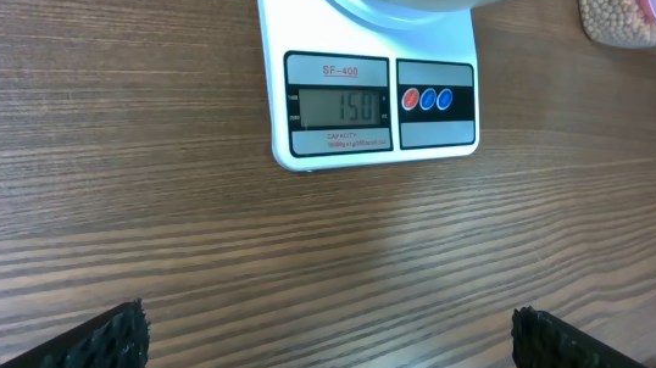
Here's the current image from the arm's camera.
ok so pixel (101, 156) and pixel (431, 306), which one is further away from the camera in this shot Pixel (431, 306).
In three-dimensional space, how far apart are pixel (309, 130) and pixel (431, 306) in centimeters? Looks like 14.6 centimeters.
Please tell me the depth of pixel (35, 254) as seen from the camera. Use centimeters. Somewhere near 16.8 centimeters.
